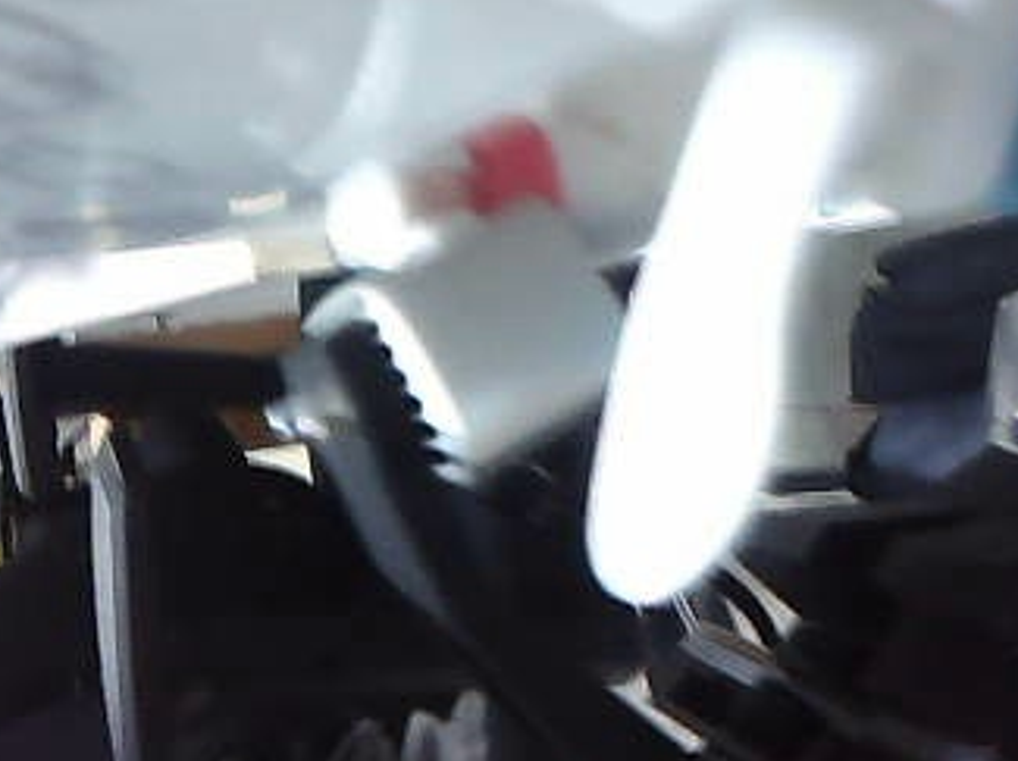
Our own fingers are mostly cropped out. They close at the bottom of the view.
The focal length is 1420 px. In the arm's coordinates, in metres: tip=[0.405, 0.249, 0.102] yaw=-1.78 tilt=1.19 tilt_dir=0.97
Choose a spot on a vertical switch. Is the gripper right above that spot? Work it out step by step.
Vertical switch: at (709, 317)
Going straight down, the gripper lands at: (787, 654)
Offset right in the picture ≈ -0.009 m
Offset up in the picture ≈ 0.024 m
Picture right, in the arm's axes = (cos(yaw), sin(yaw)) = (cos(-1.78), sin(-1.78)) = (-0.208, -0.978)
Picture up, in the arm's axes = (-sin(yaw), cos(yaw)) = (0.978, -0.208)
Move = offset right * picture right + offset up * picture up = -0.009 * (-0.208, -0.978) + 0.024 * (0.978, -0.208) = (0.025, 0.004) m
Target = tip + move = (0.405, 0.249) + (0.025, 0.004) = (0.430, 0.253) m
Distance to move = sqrt(0.025^2 + 0.004^2) = 0.025 m
Lined up (within 0.02 m)? 0.025 >= 0.02, so no
